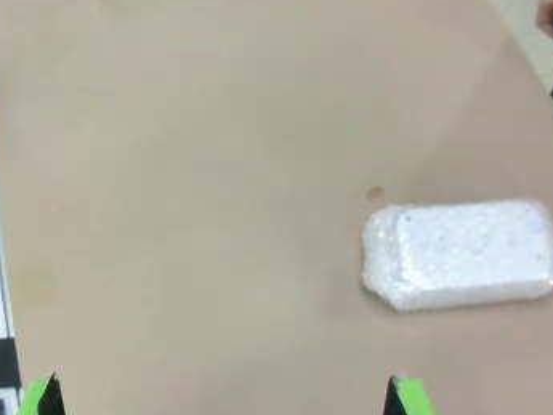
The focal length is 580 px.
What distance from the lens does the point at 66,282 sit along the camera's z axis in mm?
505

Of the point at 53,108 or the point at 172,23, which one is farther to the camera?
the point at 172,23

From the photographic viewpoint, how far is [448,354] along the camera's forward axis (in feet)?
1.574

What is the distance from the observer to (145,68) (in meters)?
0.606

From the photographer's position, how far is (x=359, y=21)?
631 mm

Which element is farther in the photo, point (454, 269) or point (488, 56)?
point (488, 56)

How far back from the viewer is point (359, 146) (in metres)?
0.563

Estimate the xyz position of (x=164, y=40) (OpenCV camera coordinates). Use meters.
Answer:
(-0.121, -0.187, 0.622)

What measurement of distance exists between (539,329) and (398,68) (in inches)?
11.87

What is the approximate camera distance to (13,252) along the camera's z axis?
51.7cm

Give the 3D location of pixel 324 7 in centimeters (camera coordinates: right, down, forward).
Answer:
(5.9, -22.8, 64.1)

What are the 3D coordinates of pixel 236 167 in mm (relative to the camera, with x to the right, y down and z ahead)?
(-38, -38, 554)

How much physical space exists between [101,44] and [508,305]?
0.507m

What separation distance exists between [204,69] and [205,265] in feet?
0.716

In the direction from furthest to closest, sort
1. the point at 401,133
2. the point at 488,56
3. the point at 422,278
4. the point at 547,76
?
the point at 547,76 → the point at 488,56 → the point at 401,133 → the point at 422,278

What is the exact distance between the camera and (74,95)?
0.593m

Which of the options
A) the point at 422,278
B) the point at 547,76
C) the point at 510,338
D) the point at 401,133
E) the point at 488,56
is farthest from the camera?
the point at 547,76

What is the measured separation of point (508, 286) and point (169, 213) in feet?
1.016

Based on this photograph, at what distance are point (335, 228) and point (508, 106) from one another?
24.1 cm

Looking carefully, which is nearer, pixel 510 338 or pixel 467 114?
pixel 510 338

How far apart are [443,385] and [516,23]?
1.682 m

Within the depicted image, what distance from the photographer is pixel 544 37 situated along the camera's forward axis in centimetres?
177.9

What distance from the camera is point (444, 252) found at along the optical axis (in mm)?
463
